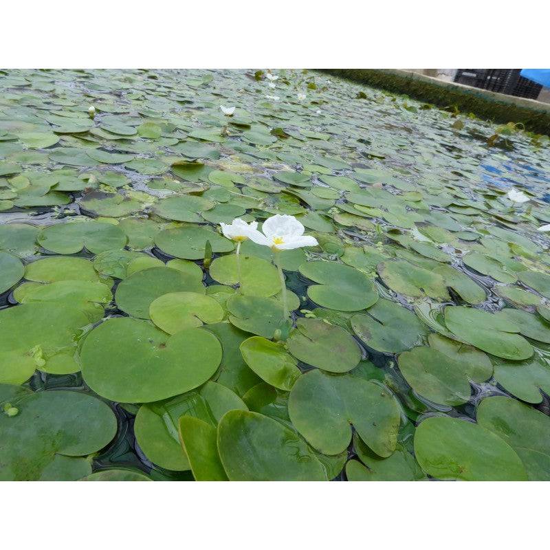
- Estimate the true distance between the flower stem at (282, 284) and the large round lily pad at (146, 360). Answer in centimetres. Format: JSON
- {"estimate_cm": 7.7}
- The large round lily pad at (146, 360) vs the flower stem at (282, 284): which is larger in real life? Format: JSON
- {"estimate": "large round lily pad"}
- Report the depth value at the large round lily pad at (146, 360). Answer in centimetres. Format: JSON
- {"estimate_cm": 21.9}
